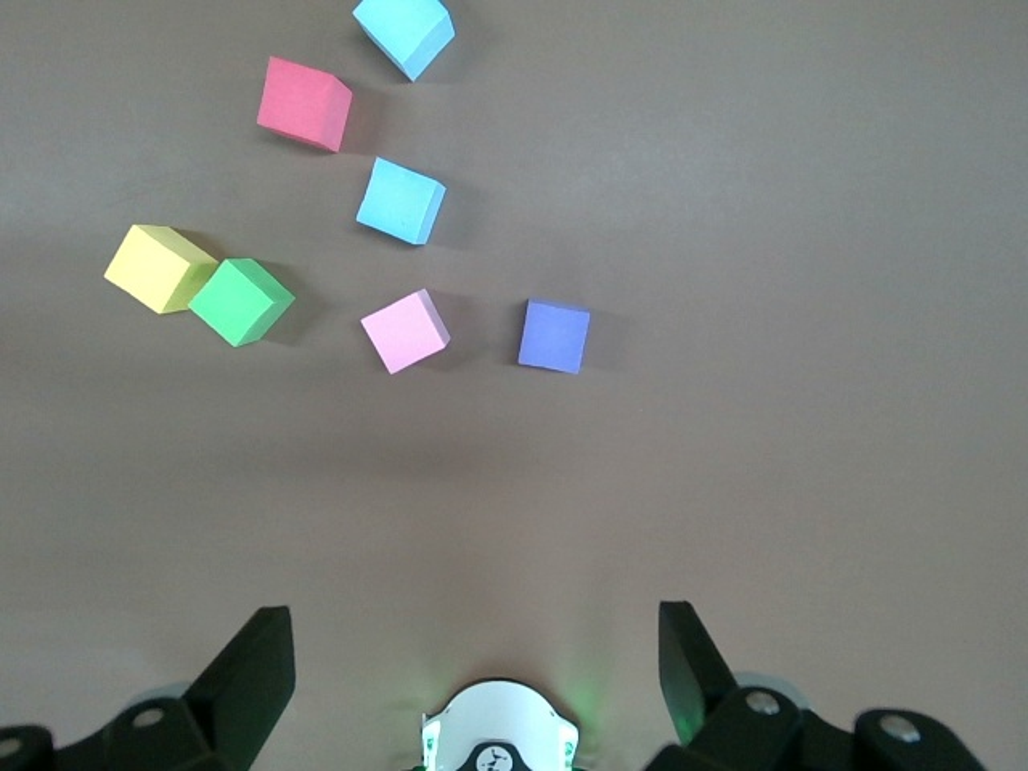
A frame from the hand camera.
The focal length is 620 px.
Verify: width of the pink block located at (305, 103) > 2 in? Write 1 for yes and 0 for no.
1
